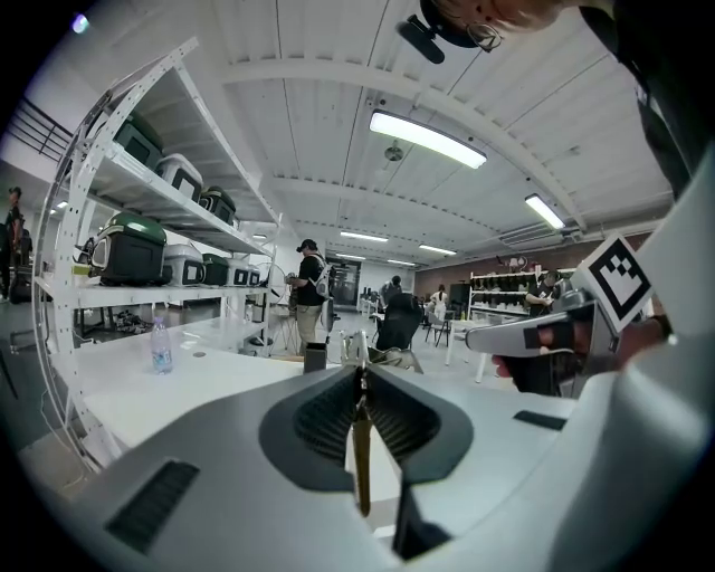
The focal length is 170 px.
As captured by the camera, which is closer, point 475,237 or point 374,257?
point 475,237

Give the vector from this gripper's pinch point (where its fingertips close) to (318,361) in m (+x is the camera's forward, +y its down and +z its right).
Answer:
(0.493, 0.238, -0.158)

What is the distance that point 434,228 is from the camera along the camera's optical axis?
3.692 m

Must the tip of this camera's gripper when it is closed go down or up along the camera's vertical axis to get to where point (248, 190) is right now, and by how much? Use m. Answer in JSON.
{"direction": "up", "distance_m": 0.797}

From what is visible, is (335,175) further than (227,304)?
Yes

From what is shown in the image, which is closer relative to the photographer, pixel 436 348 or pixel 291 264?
pixel 436 348

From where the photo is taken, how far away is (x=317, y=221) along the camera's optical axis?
4.116 metres

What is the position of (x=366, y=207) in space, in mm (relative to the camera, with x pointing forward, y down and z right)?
(3130, -1533, 170)

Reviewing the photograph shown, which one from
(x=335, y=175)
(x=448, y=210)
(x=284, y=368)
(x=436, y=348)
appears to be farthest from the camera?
(x=436, y=348)

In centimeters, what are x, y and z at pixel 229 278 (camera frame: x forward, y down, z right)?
(119.5, -5.3, -106.2)

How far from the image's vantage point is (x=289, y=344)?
261.8 cm

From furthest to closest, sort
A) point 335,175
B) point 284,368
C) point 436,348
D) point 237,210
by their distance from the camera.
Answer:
point 436,348 → point 335,175 → point 237,210 → point 284,368

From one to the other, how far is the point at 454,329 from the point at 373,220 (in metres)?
2.834

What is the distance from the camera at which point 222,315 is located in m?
1.717

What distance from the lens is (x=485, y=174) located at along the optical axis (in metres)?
1.675

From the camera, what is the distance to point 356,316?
15.852 ft

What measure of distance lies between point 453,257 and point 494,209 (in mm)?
2326

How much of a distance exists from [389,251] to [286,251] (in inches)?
115.59

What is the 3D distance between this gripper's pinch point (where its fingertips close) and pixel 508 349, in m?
0.131

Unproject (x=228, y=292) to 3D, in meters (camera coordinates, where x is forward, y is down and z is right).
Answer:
(1.004, 0.049, -0.903)

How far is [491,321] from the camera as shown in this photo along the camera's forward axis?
133.06 inches

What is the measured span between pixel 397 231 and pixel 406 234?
26.6cm

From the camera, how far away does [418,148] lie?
1544 mm

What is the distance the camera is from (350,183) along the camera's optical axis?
2.470 meters

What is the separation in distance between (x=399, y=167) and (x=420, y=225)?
1.932 meters

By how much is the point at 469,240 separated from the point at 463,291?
144.6 centimetres

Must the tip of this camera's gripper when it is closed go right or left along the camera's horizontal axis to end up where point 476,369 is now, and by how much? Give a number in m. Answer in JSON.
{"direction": "right", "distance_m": 1.872}
